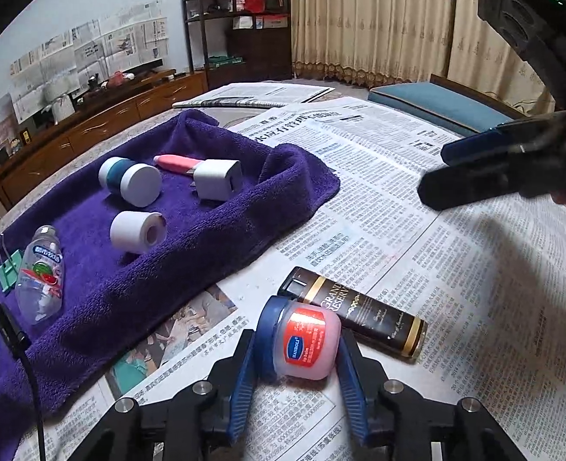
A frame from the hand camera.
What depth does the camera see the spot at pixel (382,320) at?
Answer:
11.7 cm.
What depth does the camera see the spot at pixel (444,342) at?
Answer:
11.4 cm.
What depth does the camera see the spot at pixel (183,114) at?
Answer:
27.6 cm.
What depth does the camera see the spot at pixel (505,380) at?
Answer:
9.0 cm.
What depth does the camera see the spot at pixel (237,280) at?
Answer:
15.1 cm.
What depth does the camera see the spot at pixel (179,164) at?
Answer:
23.6 cm.
